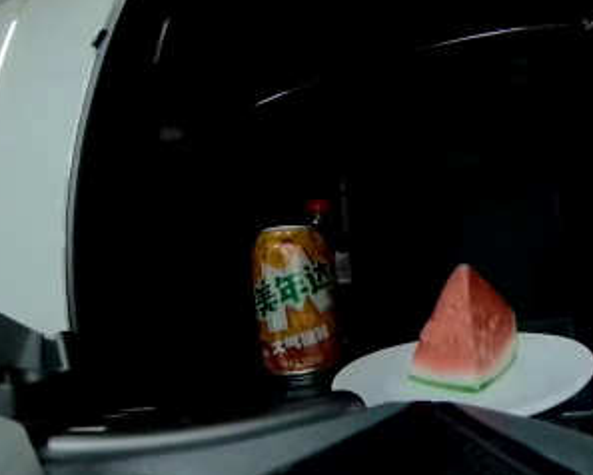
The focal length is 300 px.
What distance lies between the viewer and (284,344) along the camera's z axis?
220 millimetres

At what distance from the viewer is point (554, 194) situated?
0.246 metres

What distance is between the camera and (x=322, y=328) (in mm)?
224

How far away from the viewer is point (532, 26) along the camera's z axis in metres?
0.111

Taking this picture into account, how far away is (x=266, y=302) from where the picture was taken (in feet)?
0.755

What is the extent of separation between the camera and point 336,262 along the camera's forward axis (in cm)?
29.9

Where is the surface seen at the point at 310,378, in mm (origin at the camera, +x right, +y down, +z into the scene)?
(5, 103, 218)

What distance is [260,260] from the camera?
0.238 metres

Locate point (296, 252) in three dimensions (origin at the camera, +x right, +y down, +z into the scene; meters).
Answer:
(0.000, 0.011, 0.229)

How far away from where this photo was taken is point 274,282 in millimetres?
227

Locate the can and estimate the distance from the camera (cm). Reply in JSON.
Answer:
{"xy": [294, 302], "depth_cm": 22.2}

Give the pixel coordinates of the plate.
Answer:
(548, 374)
